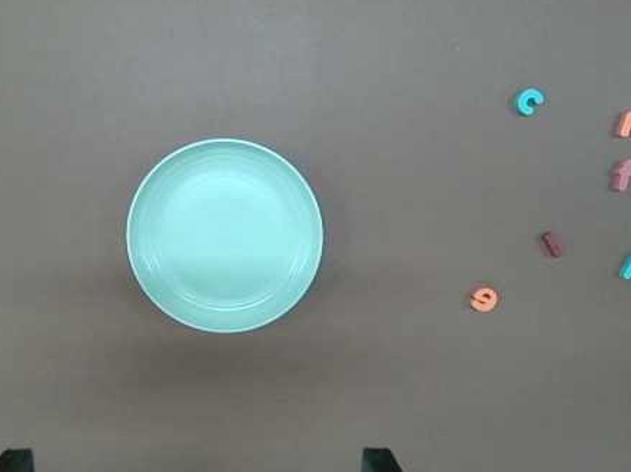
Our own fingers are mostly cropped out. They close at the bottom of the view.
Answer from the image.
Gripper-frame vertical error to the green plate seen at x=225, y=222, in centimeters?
up: 6
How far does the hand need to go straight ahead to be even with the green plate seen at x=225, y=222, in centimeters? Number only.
41
